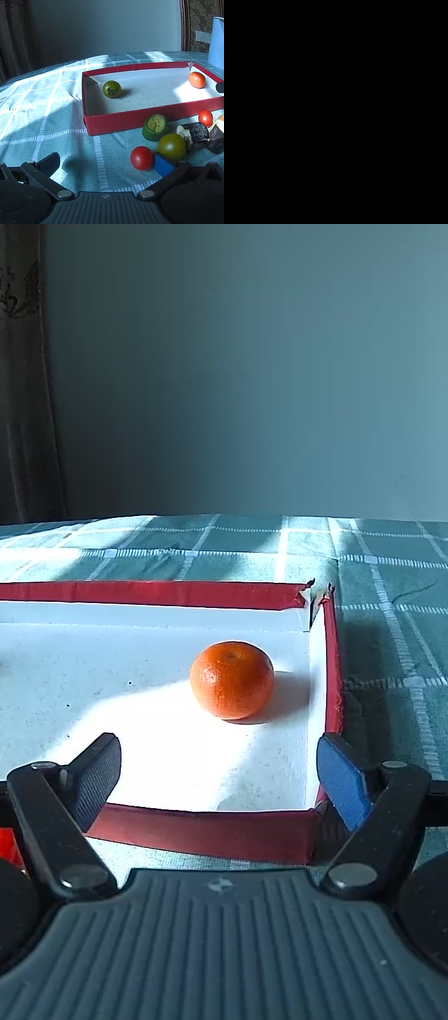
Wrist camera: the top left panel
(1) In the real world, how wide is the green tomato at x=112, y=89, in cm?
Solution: 3.5cm
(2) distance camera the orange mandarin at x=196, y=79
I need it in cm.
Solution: 26.6cm
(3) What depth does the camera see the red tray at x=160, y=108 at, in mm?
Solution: 176mm
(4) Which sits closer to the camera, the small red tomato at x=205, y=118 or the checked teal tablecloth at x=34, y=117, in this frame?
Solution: the small red tomato
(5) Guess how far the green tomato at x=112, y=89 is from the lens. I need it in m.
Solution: 0.246m
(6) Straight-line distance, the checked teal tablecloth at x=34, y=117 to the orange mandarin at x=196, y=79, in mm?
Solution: 359mm
